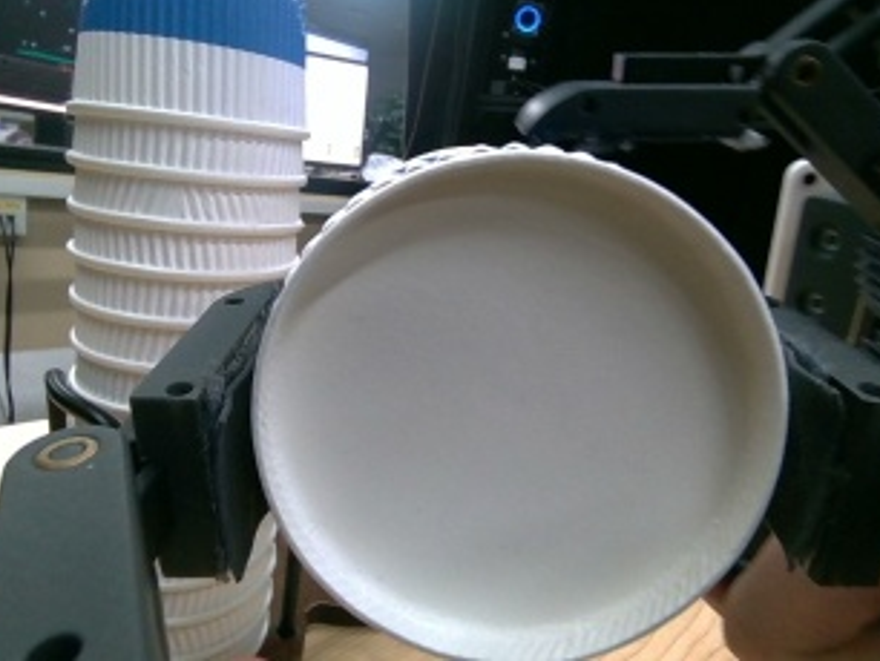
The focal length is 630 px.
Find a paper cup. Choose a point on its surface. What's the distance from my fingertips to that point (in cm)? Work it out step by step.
Where the fingertips would meet: pixel (481, 357), depth ≈ 11.4 cm
Paper cup: pixel (519, 409), depth ≈ 8.7 cm
Forward = object depth − fingertip depth = 8.7 − 11.4 = -2.7 cm
Right of the fingertips ≈ 0.3 cm
Down from the fingertips ≈ 0.5 cm
Total distance = √(forward² + right² + down²) = √((-2.7)² + 0.3² + 0.5²) = 2.8 cm
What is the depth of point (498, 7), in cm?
140.6
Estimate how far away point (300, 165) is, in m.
0.22
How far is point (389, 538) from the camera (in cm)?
8.7
